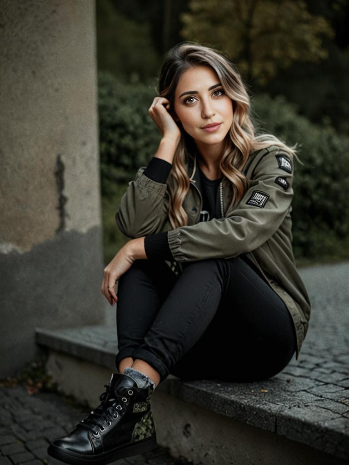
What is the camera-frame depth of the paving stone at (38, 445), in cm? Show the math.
Edges: (25, 444), (49, 444)
Real span across the line of sight ≈ 12.3 cm
Apparent span = 49 − 25 = 24 px
Focal length ≈ 550 px
Distance from the camera = focal length × real span ÷ apparent span = 550 × 12.3 ÷ 24 = 281.9 cm
